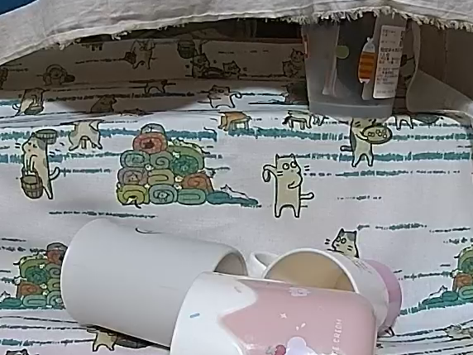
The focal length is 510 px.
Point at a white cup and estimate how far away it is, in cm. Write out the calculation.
Pixel: (126, 278)
Endpoints: (137, 339), (161, 233)
Span in pixels = sqrt((161 - 137)**2 + (339 - 233)**2) = 109 px
True span ~ 7.4 cm
Distance = focal length * true span / span in pixels = 510 * 7.4 / 109 = 34.6 cm
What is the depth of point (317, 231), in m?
0.424
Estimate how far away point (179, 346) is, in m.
0.228
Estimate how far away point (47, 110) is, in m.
0.432
